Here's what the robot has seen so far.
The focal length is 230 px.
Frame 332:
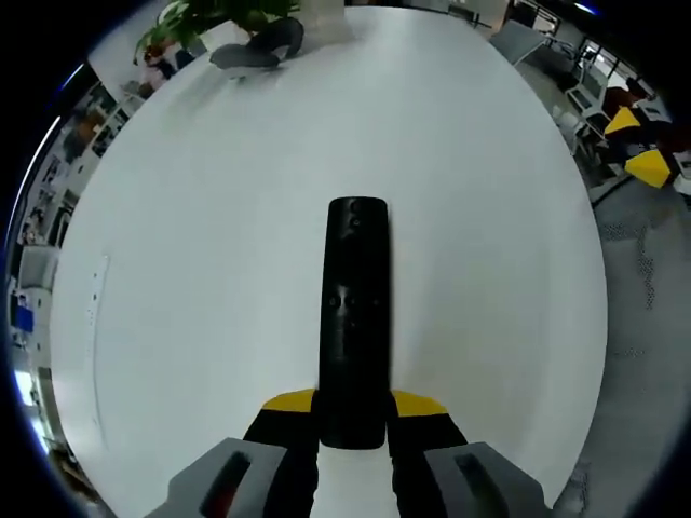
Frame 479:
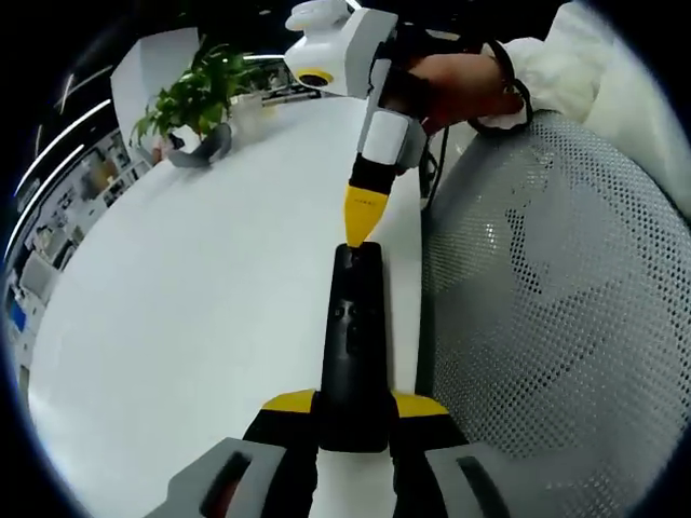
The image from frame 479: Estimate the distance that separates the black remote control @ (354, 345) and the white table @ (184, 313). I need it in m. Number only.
0.171

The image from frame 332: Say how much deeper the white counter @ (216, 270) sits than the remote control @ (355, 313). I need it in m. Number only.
0.038

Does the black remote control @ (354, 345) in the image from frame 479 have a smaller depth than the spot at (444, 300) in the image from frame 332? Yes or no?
yes

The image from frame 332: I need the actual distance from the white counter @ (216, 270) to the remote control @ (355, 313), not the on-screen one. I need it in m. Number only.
0.117

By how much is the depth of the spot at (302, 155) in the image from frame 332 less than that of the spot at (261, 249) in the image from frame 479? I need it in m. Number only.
0.038

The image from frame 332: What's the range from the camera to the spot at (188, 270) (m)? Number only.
0.155

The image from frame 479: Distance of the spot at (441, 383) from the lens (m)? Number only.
0.149

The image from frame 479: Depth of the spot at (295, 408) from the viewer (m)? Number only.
0.083

